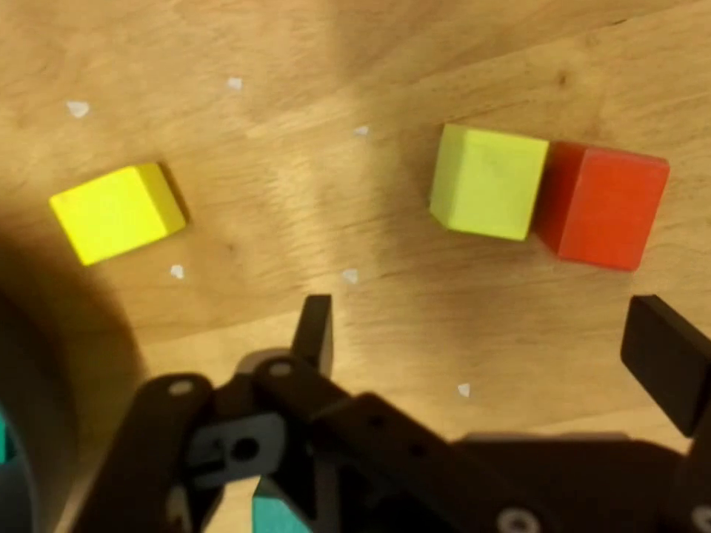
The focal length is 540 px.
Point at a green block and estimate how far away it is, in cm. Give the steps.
Position in the image: (488, 175)
Edge pixels: (477, 233), (496, 132)
Size in the image = √((496 - 477)² + (233 - 132)²) = 103 px
Physical size ≈ 3.4 cm
Depth = focal length × physical size / size in the image = 540 × 3.4 / 103 = 17.8 cm
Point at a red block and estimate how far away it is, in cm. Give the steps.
Position in the image: (603, 183)
Edge pixels: (589, 262), (610, 150)
Size in the image = √((610 - 589)² + (262 - 150)²) = 114 px
Physical size ≈ 3.6 cm
Depth = focal length × physical size / size in the image = 540 × 3.6 / 114 = 17.1 cm
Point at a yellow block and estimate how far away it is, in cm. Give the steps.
Position in the image: (119, 213)
Edge pixels: (67, 233), (170, 191)
Size in the image = √((170 - 67)² + (233 - 191)²) = 111 px
Physical size ≈ 4.1 cm
Depth = focal length × physical size / size in the image = 540 × 4.1 / 111 = 19.9 cm
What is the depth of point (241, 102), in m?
0.211
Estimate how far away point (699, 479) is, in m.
0.075
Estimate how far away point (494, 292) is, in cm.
22.6
